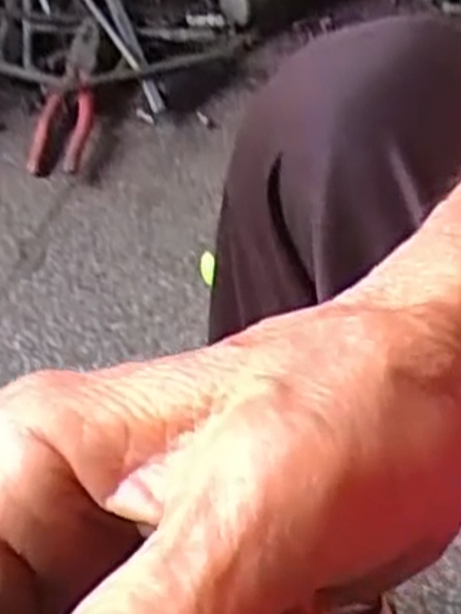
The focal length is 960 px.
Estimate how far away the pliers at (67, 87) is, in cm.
96.0
